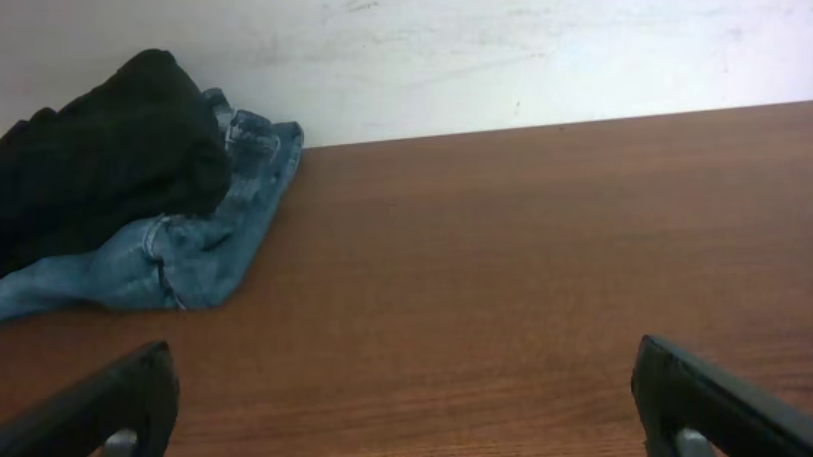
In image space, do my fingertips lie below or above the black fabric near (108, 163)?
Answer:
below
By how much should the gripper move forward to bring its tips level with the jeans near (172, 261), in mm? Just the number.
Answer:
212
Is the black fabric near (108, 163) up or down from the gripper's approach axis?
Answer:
down
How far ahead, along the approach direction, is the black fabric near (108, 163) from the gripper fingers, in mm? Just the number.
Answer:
260
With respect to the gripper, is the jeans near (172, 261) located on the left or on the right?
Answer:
left
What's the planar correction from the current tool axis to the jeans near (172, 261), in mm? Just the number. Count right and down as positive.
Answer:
(-170, 119)
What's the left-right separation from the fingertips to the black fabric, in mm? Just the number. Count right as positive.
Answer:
-229
